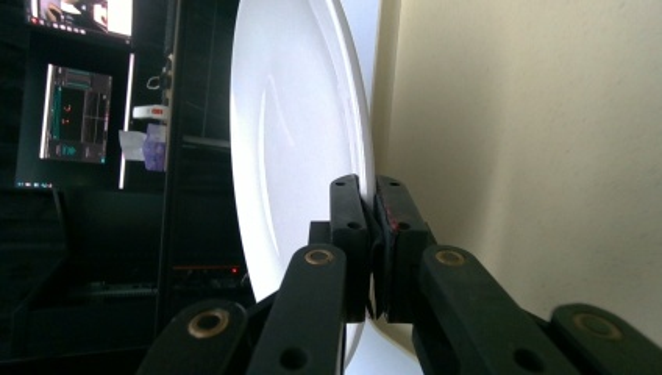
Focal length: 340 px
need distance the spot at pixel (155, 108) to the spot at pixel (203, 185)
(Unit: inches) Approx. 18.7 in.
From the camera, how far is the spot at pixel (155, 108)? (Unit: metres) Approx. 1.164 m.
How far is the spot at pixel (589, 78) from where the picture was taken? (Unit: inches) Approx. 5.3 in.
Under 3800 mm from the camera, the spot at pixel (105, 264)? Yes.
